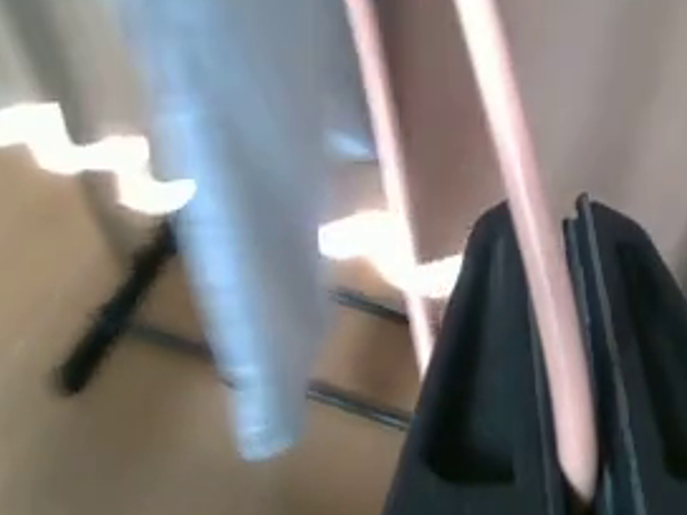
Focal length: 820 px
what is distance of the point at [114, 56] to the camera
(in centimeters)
Its depth is about 120.7 cm.
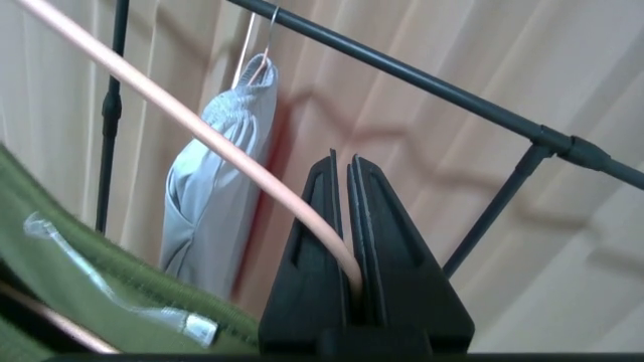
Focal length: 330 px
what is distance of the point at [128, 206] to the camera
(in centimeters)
Its depth is about 98.3 cm.
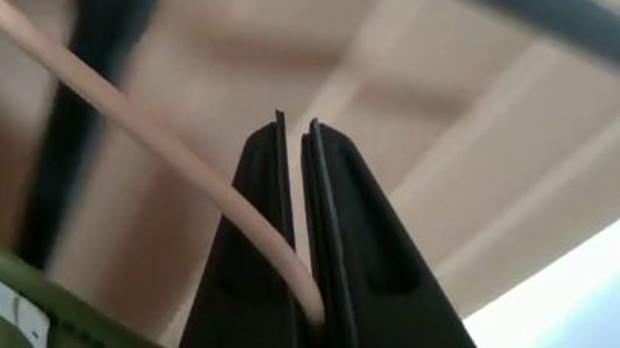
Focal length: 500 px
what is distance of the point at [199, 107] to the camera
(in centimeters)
Its depth is about 47.8 cm.
